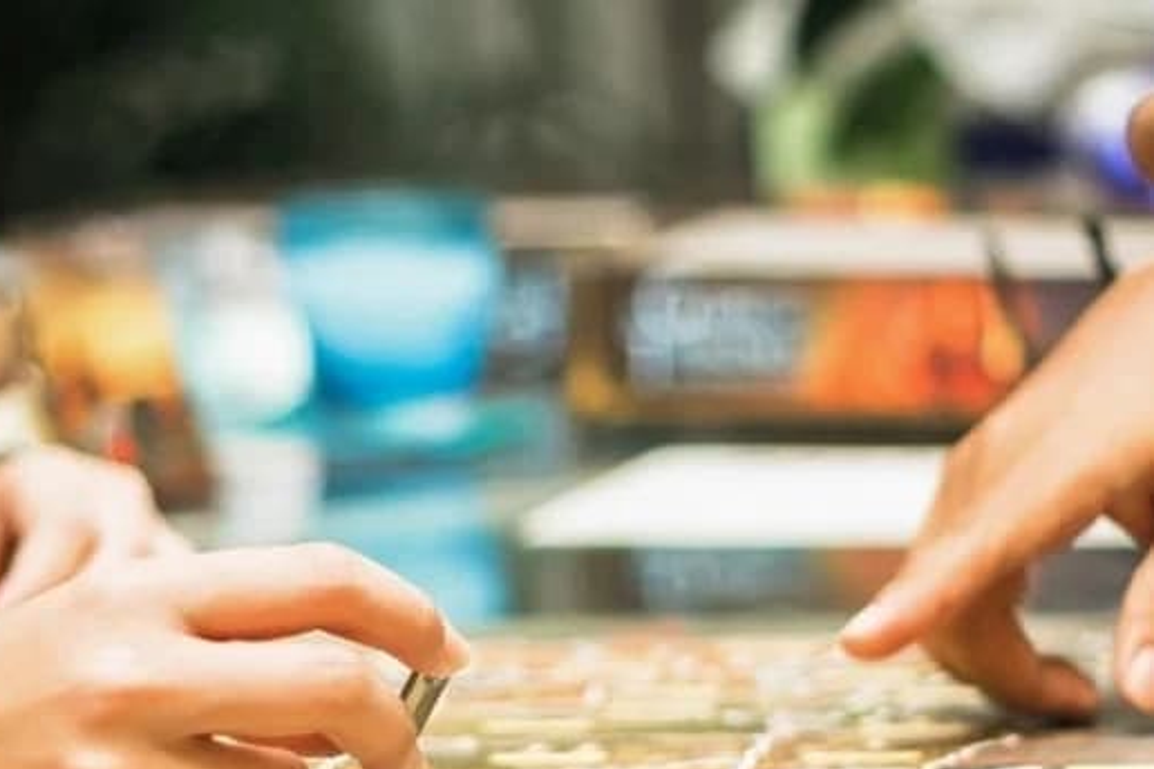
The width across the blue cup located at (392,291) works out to 8.9 centimeters.
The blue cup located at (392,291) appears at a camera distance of 197.1 centimeters.
